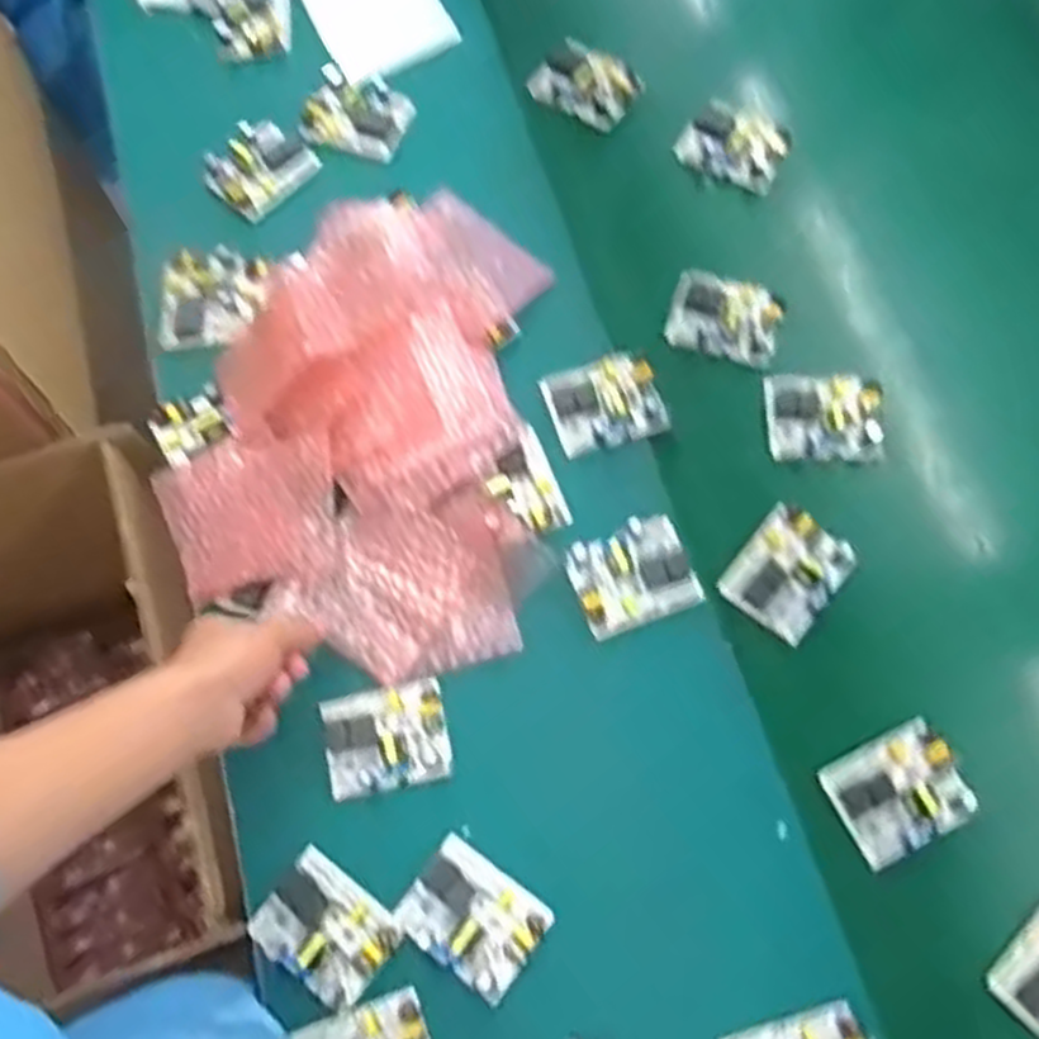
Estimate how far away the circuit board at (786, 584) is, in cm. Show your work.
Opposite edges: (821, 526), (752, 619)
Physical size ≈ 8.2 cm
Apparent size = √((821 - 752)² + (619 - 526)²) = 116 px
Focal length ≈ 1010 px
Depth = focal length · physical size / apparent size = 1010 · 8.2 / 116 = 71.4 cm
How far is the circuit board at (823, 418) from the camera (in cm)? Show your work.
Opposite edges: (764, 417), (880, 417)
Physical size ≈ 8.6 cm
Apparent size = 880 - 764 = 116 px
Depth = focal length · physical size / apparent size = 1010 · 8.6 / 116 = 74.9 cm
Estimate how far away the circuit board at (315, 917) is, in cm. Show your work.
Opposite edges: (272, 890), (375, 976)
Physical size ≈ 8.2 cm
Apparent size = √((375 - 272)² + (976 - 890)²) = 134 px
Depth = focal length · physical size / apparent size = 1010 · 8.2 / 134 = 61.8 cm
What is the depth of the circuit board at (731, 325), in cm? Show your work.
Opposite edges: (670, 304), (777, 332)
Physical size ≈ 8.7 cm
Apparent size = √((777 - 670)² + (332 - 304)²) = 111 px
Depth = focal length · physical size / apparent size = 1010 · 8.7 / 111 = 79.2 cm
